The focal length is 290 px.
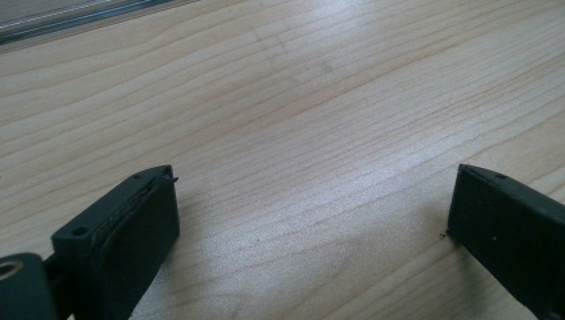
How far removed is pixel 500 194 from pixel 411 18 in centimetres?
11.0

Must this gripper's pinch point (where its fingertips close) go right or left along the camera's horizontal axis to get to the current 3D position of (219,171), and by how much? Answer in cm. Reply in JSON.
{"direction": "left", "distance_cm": 3.4}

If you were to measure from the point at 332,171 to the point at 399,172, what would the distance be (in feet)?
0.080

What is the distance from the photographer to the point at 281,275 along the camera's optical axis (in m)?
0.091

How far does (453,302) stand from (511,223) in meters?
0.035

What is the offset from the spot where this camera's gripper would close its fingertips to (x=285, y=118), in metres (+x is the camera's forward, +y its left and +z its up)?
(0.005, 0.009, 0.023)

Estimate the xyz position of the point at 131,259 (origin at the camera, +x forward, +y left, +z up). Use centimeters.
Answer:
(6.4, 3.3, -2.2)

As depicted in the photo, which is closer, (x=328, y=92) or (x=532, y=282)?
(x=532, y=282)

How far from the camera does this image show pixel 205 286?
0.090 meters

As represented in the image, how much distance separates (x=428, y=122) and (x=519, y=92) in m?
0.045

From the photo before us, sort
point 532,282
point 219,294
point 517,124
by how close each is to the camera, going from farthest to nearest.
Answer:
point 517,124 > point 219,294 > point 532,282

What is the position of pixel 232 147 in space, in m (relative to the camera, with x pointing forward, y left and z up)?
(0.111, 0.019, 0.005)

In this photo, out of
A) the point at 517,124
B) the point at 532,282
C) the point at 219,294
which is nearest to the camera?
the point at 532,282

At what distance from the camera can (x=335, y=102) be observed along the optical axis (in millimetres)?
121

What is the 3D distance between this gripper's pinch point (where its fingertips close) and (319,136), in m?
0.016

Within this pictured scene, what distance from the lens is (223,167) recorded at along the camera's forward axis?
0.354 ft

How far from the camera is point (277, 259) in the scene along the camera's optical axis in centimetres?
9.3

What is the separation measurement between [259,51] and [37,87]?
98 mm

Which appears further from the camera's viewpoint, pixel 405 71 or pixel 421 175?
pixel 405 71

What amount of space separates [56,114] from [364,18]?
147 mm

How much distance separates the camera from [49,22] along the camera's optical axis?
5.58 inches

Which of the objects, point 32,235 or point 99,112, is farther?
point 99,112

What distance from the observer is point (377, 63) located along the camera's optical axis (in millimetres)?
130

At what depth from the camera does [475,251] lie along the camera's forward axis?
0.253 feet

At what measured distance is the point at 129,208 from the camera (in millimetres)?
65

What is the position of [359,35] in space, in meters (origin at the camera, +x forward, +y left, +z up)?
(0.138, -0.037, 0.060)

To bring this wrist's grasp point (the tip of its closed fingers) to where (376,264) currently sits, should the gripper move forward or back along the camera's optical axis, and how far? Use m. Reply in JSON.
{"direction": "back", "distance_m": 0.021}
